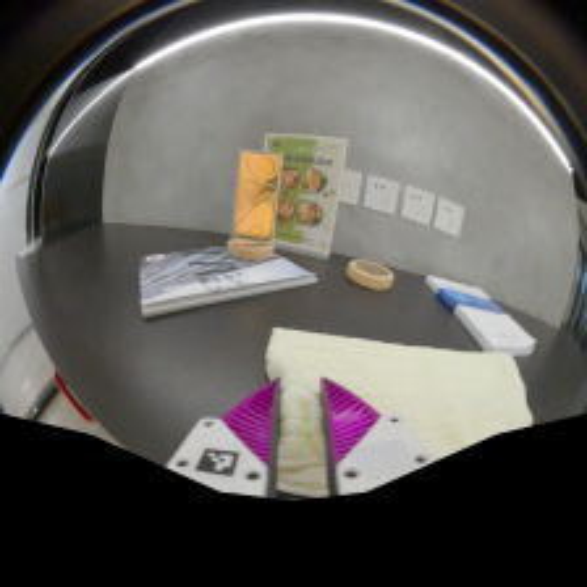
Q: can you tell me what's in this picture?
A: a gripper with purple fingers is over a cream cloth on a dark table, with a magazine, a glowing orange lamp-like panel, a green sign, a small round object and a white and blue box or book near a grey wall with sockets.
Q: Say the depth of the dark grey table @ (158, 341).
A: ~0.225 meters
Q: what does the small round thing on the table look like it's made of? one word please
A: wood
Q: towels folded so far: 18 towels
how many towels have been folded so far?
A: 18 towels have been folded so far.
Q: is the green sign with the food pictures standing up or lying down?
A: it's standing upright.
